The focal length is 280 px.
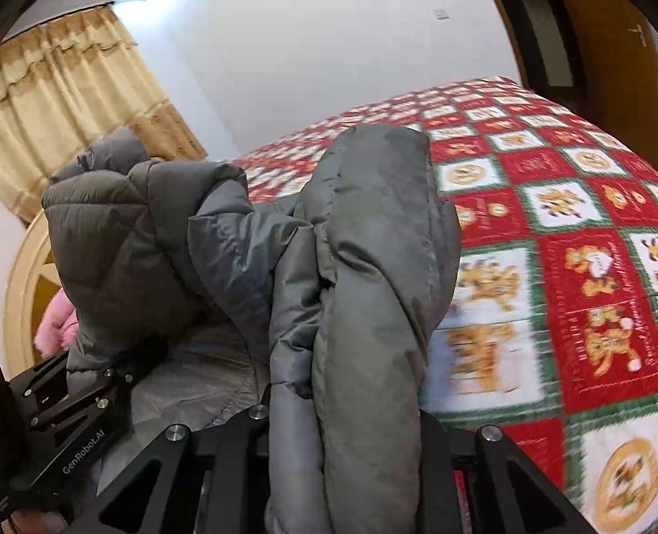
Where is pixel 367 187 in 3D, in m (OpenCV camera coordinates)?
(0.015, -0.031, 0.103)

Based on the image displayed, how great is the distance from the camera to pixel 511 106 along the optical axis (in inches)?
17.11

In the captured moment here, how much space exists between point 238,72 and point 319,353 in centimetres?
246.1

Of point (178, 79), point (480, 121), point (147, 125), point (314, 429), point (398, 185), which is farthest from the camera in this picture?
point (178, 79)

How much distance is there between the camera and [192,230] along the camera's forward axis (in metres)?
0.109

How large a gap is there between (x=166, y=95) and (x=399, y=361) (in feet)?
7.826

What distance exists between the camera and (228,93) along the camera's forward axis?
1.905 m

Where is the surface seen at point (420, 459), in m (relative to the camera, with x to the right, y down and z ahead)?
(0.024, 0.048, 0.055)

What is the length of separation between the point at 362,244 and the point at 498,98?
72.9 cm

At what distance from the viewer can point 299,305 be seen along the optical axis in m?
0.091

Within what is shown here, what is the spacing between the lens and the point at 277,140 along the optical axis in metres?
1.254

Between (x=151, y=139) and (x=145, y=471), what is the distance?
2031 millimetres

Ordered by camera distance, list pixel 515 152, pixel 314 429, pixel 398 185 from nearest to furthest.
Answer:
1. pixel 314 429
2. pixel 398 185
3. pixel 515 152

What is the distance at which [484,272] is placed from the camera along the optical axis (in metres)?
0.186

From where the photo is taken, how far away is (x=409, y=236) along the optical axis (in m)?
0.092

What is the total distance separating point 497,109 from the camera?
1.457ft

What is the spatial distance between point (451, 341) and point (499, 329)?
3.3cm

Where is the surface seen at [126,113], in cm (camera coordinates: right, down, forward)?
(-133.0, -105.0, 125.1)

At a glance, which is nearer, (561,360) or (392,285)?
(392,285)

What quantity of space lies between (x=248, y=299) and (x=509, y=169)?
329mm

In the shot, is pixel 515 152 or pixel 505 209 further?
pixel 515 152

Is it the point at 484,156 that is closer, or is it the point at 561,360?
the point at 561,360

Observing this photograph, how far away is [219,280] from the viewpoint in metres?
0.111
